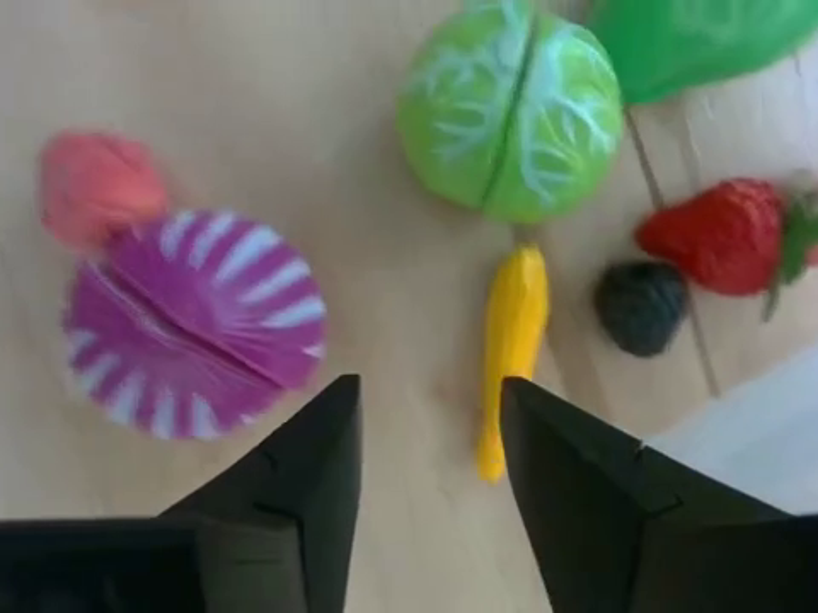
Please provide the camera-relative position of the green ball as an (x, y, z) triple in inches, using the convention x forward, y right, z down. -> [4.5, 1.0, -1.7]
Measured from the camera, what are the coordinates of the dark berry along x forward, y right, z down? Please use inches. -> [5.9, 2.6, 0.0]
